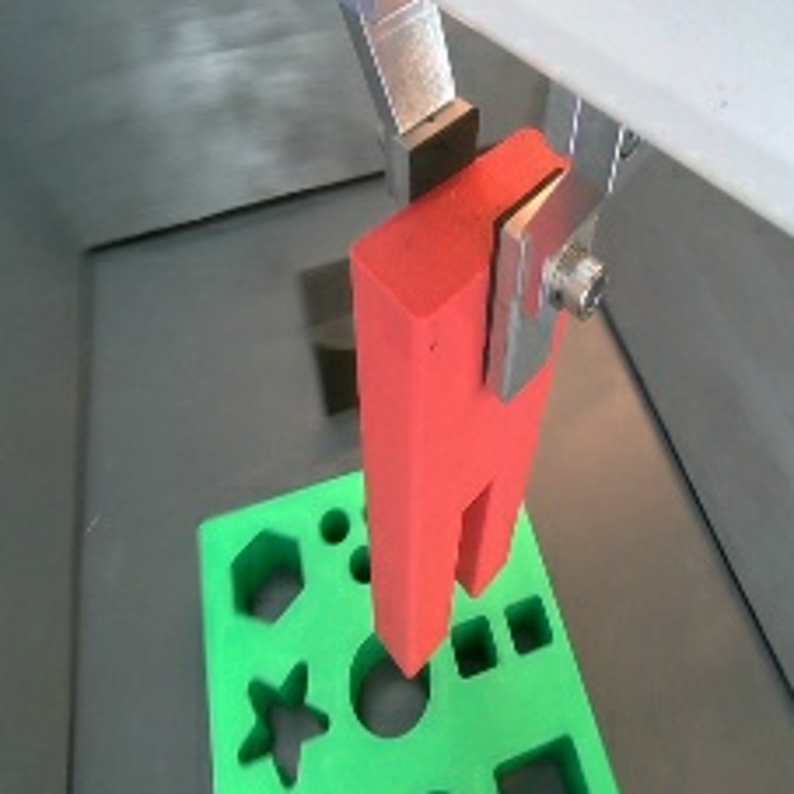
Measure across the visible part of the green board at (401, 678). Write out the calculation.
True size ≈ 23.5 cm
Opposite edges: (208, 689), (574, 669)
Size in pixels = √((574 - 208)² + (689 - 669)²) = 367 px
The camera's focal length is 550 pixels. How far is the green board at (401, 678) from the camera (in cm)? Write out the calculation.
Distance = focal length · true size / size in pixels = 550 · 23.5 / 367 = 35.2 cm
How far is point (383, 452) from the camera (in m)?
0.153
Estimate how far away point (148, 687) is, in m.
0.393
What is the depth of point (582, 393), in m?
0.512
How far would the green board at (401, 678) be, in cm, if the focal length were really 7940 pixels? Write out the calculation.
Distance = focal length · true size / size in pixels = 7940 · 23.5 / 367 = 508.4 cm
